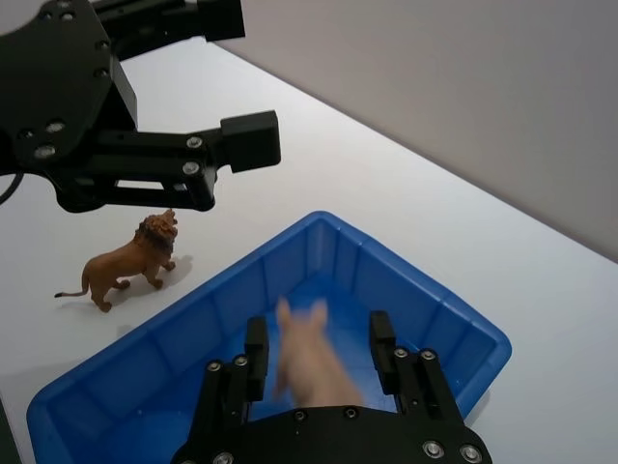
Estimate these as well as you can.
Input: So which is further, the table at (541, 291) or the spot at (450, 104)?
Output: the spot at (450, 104)
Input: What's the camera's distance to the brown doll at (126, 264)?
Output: about 32.0cm
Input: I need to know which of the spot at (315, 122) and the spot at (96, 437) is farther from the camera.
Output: the spot at (315, 122)
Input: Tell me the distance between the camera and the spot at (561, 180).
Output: about 40.3cm
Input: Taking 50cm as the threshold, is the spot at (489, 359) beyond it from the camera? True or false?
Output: false
